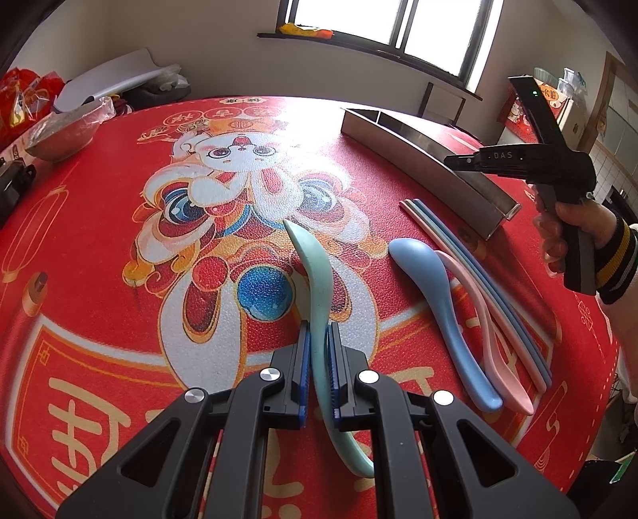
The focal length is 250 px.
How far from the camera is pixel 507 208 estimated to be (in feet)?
0.822

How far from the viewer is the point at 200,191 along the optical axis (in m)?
0.198

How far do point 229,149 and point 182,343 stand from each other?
23.3cm

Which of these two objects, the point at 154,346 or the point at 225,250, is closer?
the point at 154,346

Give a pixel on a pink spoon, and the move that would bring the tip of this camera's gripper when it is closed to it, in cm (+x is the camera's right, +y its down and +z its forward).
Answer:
(479, 311), offset (11.2, -0.3, 1.1)

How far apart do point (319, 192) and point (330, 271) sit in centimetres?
11.5

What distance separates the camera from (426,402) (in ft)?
0.224

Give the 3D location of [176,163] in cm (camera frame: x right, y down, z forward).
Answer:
(-15.7, -11.4, 22.4)

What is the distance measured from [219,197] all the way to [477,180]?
32.4 cm

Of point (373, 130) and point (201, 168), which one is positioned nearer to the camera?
point (201, 168)

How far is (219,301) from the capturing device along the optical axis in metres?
0.135

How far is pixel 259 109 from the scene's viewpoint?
1.252 feet

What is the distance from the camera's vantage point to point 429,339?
0.142 m

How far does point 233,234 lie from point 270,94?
1195 mm

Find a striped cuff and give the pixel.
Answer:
(614, 256)

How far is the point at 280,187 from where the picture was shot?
21.7 centimetres

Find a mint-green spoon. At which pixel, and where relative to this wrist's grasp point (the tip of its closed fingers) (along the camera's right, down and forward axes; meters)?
(315,272), offset (-0.001, -0.032, -0.006)

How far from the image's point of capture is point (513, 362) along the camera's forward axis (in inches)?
5.33

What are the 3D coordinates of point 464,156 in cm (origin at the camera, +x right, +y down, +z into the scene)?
(16.7, -12.4, 22.3)

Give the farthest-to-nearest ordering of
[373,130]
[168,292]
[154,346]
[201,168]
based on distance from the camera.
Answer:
1. [373,130]
2. [201,168]
3. [168,292]
4. [154,346]

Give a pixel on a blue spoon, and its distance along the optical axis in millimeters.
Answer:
(431, 288), 151 millimeters
